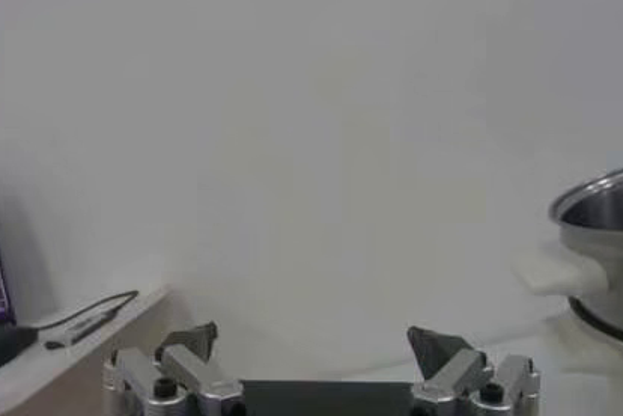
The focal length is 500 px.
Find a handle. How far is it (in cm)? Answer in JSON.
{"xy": [556, 272], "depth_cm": 33.9}
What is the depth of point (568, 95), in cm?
60.4
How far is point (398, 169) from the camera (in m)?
0.660
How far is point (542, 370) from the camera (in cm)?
56.7
